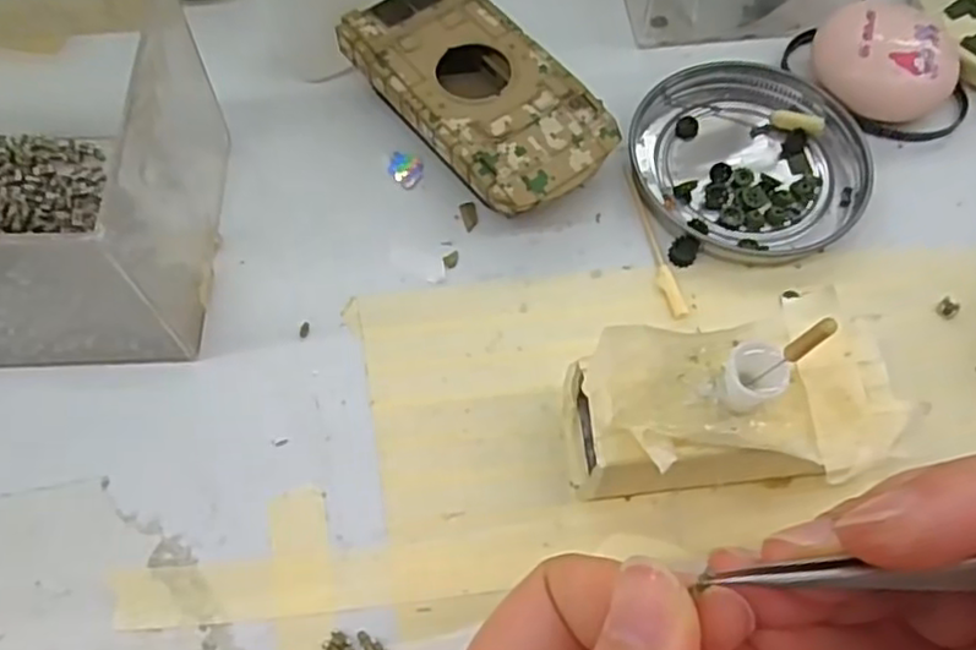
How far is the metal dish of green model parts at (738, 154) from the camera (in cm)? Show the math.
Edge pixels: (630, 162), (873, 162)
Real size ≈ 8.3 cm
Size in the image = 873 - 630 = 243 px
Focal length ≈ 800 px
Depth = focal length * real size / size in the image = 800 * 8.3 / 243 = 27.3 cm
